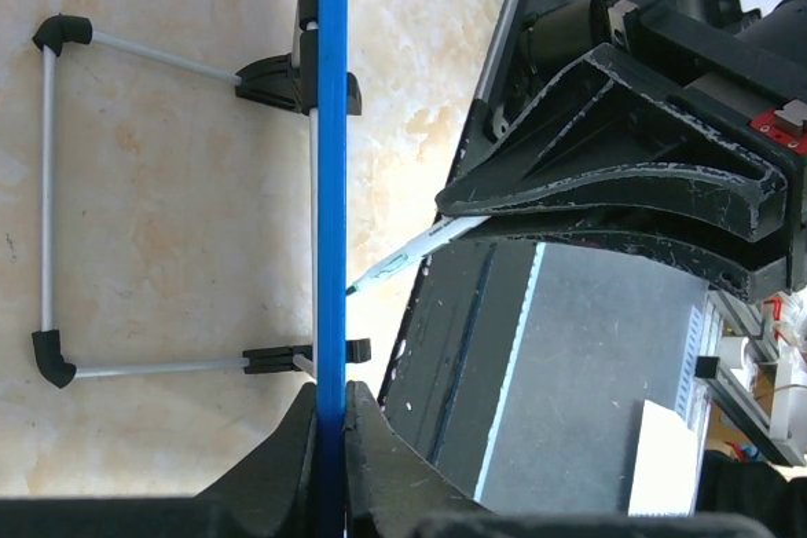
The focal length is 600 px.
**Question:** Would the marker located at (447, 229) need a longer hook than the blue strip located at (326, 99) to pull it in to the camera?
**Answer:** yes

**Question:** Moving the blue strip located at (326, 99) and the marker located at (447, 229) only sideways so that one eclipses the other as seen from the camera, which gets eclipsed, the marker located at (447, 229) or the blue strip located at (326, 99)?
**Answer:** the marker

